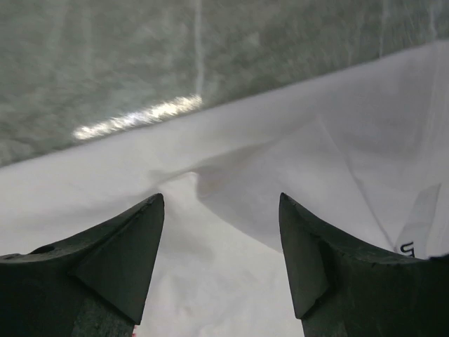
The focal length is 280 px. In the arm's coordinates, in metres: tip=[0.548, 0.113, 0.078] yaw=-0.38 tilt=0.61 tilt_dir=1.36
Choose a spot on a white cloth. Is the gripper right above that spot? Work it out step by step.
White cloth: at (351, 140)
Spot straight below the gripper: (232, 172)
Error right in the picture ≈ 0.081 m
Error up in the picture ≈ 0.025 m
Picture right, in the arm's axes = (cos(yaw), sin(yaw)) = (cos(-0.38), sin(-0.38)) = (0.929, -0.371)
Picture up, in the arm's axes = (-sin(yaw), cos(yaw)) = (0.371, 0.929)
Move = error right × picture right + error up × picture up = 0.081 × (0.929, -0.371) + 0.025 × (0.371, 0.929) = (0.085, -0.007) m
Goal = tip + move = (0.548, 0.113) + (0.085, -0.007) = (0.633, 0.106) m
Length of the move = √(0.085² + (-0.007)²) = 0.085 m
Lined up (within 0.02 m)? 0.085 ≥ 0.02, so no
